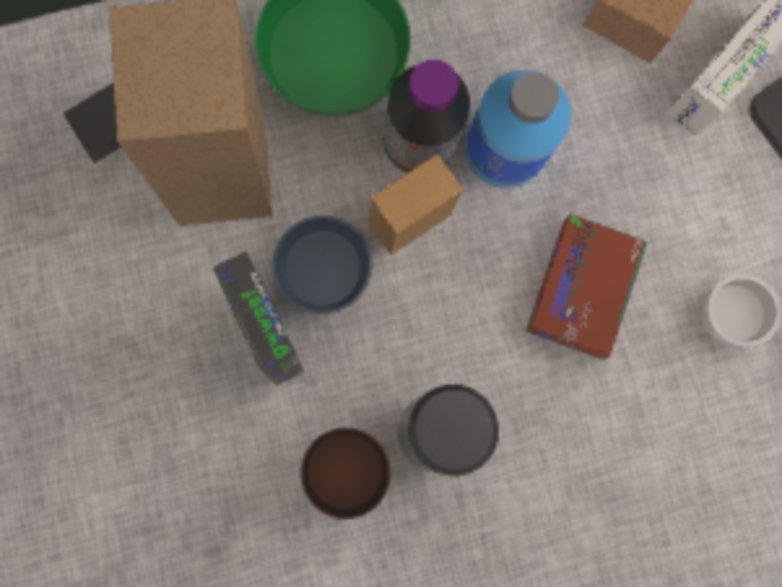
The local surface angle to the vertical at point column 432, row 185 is 89°.
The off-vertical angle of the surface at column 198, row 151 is 0°.
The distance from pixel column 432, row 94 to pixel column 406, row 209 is 3.1 inches.
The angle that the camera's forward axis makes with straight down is 9°.
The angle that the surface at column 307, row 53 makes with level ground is 0°.
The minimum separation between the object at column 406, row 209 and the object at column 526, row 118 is 1.3 inches.
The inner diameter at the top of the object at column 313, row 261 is 2.6 inches.
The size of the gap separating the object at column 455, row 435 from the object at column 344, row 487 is 0.5 inches.
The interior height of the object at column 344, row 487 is 3.0 inches.
